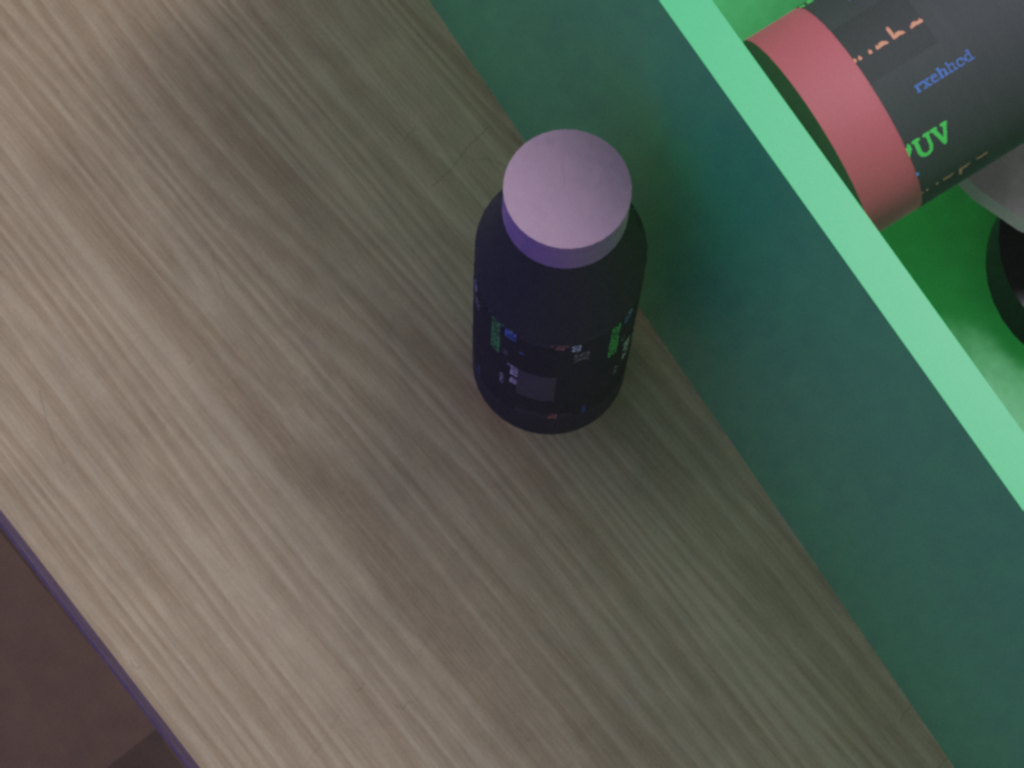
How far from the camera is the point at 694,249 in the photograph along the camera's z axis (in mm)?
663

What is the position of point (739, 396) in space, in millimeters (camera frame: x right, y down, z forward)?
(60, 3, 699)

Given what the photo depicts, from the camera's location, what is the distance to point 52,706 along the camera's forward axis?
5.093 ft

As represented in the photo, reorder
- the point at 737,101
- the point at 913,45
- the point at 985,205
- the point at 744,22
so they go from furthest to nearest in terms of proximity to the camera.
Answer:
1. the point at 744,22
2. the point at 985,205
3. the point at 913,45
4. the point at 737,101

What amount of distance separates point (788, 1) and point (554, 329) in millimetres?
171

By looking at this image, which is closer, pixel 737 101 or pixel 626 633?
pixel 737 101

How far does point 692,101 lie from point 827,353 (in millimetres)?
66

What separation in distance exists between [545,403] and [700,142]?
0.378ft

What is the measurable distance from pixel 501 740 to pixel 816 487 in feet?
0.355

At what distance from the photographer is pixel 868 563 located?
674 mm

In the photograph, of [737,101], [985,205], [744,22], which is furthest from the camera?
[744,22]

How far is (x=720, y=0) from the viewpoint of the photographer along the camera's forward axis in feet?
2.524

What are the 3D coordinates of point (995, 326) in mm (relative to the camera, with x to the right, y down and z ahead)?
(135, -16, 740)

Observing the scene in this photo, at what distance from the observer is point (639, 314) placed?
0.742 metres

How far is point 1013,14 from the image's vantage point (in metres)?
0.623

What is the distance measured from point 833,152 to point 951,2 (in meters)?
0.045

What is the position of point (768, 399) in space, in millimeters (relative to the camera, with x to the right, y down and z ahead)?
(65, 4, 676)

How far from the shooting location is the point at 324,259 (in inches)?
29.34

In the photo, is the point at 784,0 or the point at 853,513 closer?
the point at 853,513

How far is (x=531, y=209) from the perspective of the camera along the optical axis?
2.021 ft

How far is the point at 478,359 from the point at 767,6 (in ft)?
0.475

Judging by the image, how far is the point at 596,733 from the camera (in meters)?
0.705
